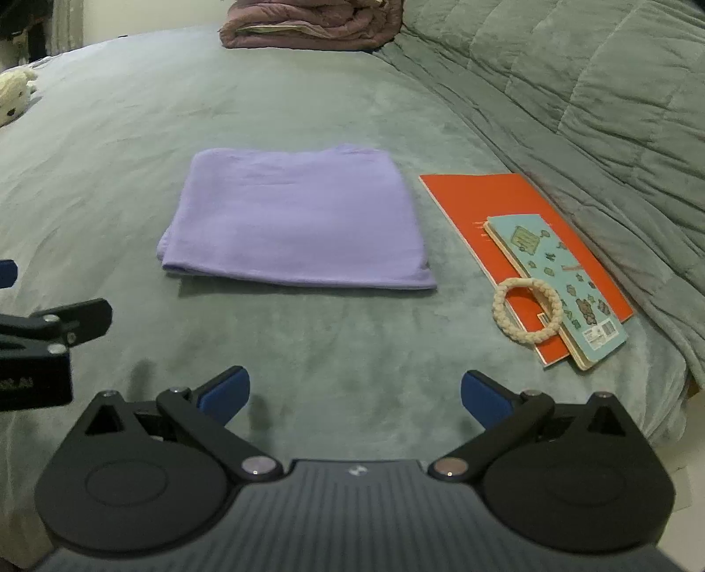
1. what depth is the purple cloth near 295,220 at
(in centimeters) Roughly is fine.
About 22 cm
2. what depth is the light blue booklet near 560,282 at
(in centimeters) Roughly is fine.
About 25 cm
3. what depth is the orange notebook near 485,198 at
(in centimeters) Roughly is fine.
About 32 cm
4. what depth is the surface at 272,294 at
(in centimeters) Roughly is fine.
About 20 cm
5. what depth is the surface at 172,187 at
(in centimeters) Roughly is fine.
About 25 cm
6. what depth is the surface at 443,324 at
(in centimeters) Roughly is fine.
About 21 cm
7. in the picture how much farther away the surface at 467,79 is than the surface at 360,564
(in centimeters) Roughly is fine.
About 47 cm
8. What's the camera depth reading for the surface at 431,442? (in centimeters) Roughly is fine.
About 16 cm
